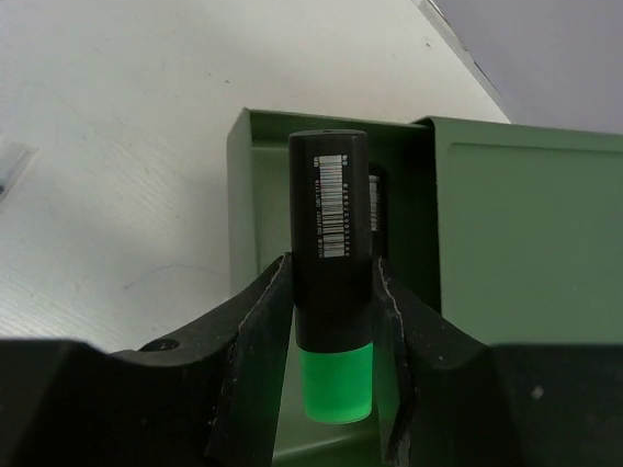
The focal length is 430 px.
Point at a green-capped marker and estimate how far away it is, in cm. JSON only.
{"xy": [330, 192], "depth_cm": 14.1}
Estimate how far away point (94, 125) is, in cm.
33.0
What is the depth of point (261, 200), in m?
0.229
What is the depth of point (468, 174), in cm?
21.4
